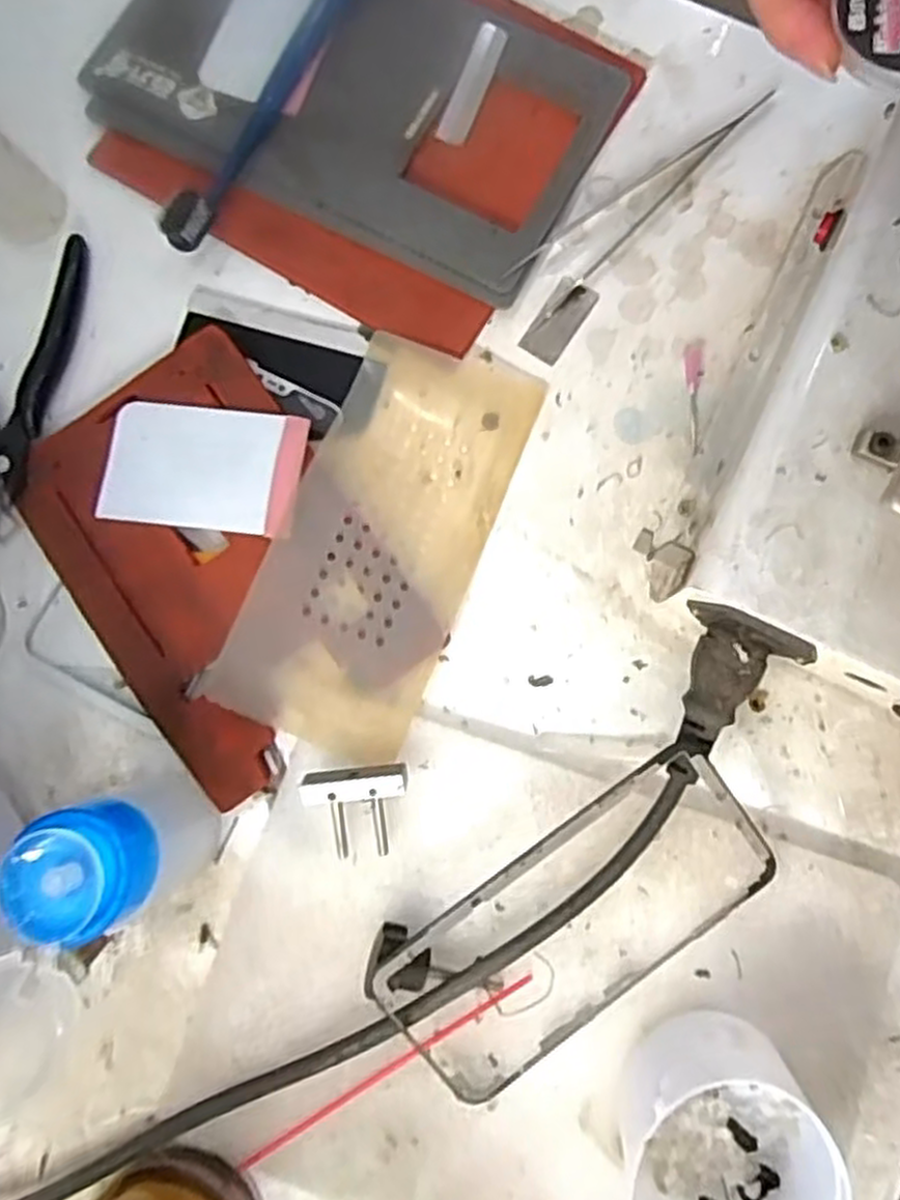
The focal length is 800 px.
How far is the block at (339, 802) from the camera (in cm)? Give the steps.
Opposite edges: (298, 790), (406, 790)
True size parallel to the image plane ≈ 4.0 cm
Apparent size = 406 - 298 = 108 px
Distance = focal length · true size / apparent size = 800 · 4.0 / 108 = 29.6 cm
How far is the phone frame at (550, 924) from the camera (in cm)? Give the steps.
Opposite edges: (409, 1053), (737, 798)
True size parallel to the image plane ≈ 15.0 cm
Apparent size = √((737 - 409)² + (1053 - 798)²) = 415 px
Distance = focal length · true size / apparent size = 800 · 15.0 / 415 = 28.9 cm
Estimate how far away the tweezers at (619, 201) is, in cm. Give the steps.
Opposite edges: (500, 290), (769, 89)
True size parallel to the image plane ≈ 15.0 cm
Apparent size = √((769 - 500)² + (290 - 89)²) = 336 px
Distance = focal length · true size / apparent size = 800 · 15.0 / 336 = 35.7 cm
